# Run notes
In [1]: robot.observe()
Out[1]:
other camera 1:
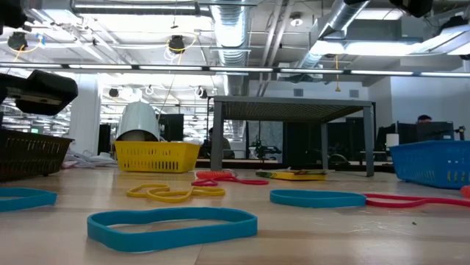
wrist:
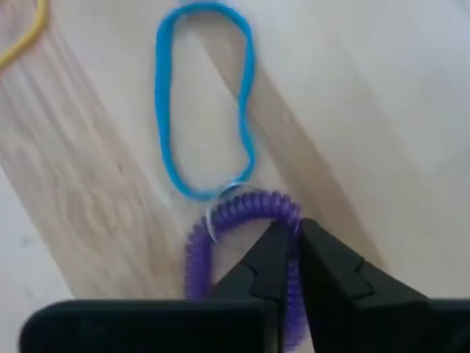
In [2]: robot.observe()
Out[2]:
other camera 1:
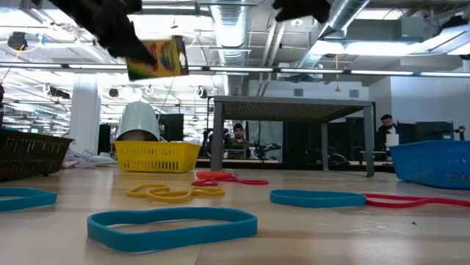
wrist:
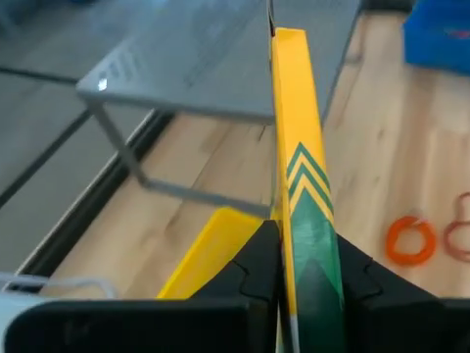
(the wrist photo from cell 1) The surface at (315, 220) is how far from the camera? About 11.3 centimeters
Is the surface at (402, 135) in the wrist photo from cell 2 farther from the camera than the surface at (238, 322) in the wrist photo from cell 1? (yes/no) Yes
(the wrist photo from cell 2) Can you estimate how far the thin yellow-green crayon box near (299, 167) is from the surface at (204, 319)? About 4.3 centimeters
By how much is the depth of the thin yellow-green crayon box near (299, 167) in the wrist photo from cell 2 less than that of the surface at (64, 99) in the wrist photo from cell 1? 5.8 centimeters
